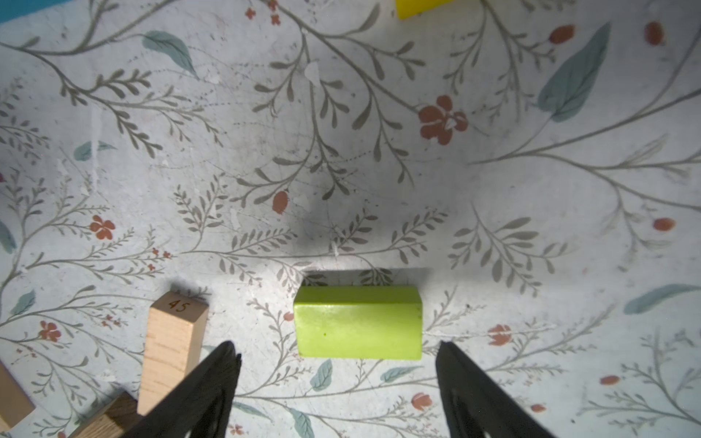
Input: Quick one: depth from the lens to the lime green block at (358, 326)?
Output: 11.7 cm.
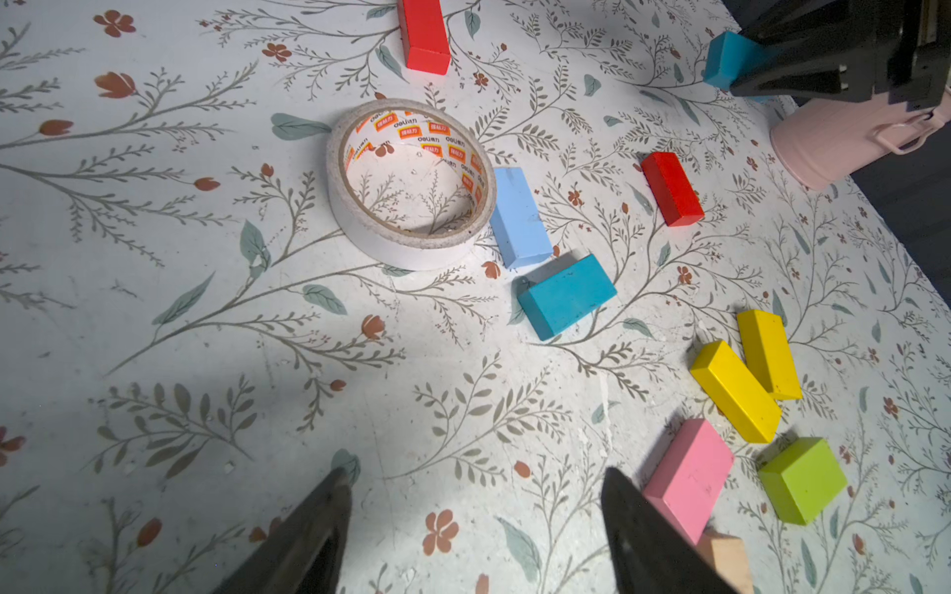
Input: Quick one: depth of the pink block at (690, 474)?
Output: 18.7 cm.
